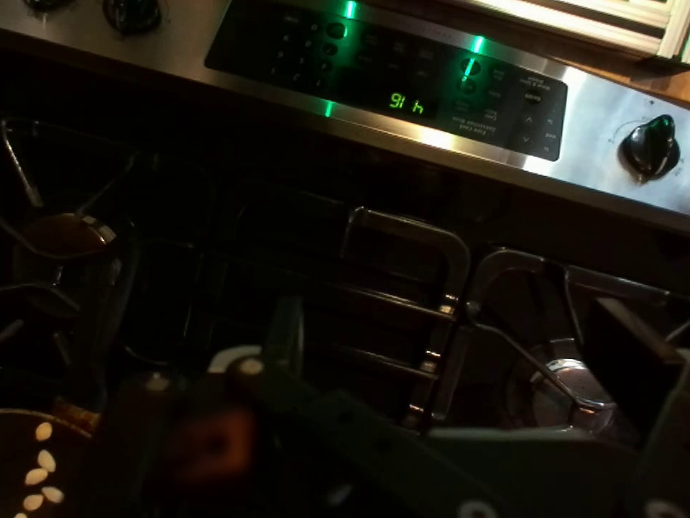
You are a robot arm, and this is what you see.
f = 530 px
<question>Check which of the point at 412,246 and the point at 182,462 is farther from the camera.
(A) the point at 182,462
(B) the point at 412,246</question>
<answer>B</answer>
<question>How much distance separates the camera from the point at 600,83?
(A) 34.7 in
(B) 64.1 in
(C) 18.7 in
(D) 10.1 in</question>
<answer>C</answer>
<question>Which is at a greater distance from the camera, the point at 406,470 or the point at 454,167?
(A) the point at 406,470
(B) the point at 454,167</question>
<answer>B</answer>
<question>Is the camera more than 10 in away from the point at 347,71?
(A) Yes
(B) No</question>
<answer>A</answer>
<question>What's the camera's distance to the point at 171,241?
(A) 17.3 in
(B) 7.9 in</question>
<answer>A</answer>
